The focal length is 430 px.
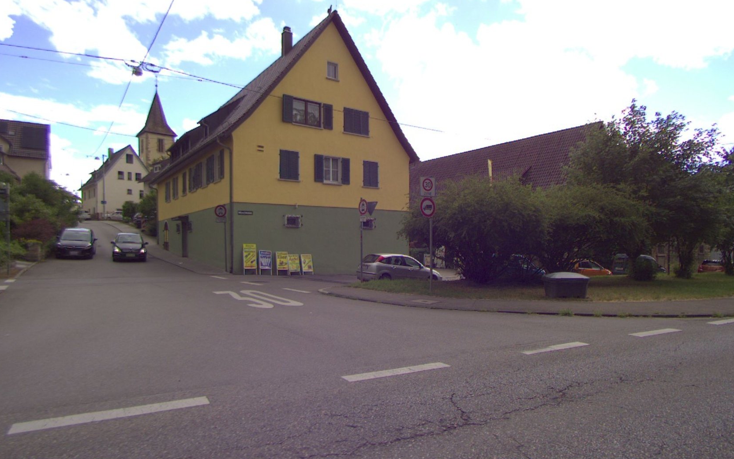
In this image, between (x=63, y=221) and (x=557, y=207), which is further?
(x=63, y=221)

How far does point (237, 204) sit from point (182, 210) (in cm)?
979

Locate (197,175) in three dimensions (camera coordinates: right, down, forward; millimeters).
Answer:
(-9882, -2998, 25424)

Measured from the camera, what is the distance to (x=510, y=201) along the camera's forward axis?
13054 mm

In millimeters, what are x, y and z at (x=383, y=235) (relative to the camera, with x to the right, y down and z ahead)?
(959, 361, 26105)

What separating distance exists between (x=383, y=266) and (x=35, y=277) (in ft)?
43.3

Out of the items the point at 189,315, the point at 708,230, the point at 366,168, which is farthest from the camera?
the point at 366,168

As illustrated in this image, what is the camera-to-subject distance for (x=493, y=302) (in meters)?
11.2

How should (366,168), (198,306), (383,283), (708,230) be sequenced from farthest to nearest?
(366,168) > (708,230) > (383,283) > (198,306)

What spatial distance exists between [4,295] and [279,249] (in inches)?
467

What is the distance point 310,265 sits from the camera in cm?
2312

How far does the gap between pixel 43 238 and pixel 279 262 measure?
1335 centimetres

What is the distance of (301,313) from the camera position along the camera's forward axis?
31.3 ft

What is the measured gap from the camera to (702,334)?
7.93m

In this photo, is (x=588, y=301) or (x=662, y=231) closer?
(x=588, y=301)

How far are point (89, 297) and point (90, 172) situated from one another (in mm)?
71745

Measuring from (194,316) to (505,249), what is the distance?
1132 cm

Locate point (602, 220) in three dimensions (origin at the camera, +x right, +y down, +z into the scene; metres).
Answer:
(8.42, -0.30, 15.60)

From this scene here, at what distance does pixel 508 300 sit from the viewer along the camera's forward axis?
11.6 metres

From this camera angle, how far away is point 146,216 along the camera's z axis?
145 ft

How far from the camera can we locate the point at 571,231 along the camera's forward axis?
686 inches

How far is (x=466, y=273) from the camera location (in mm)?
15745
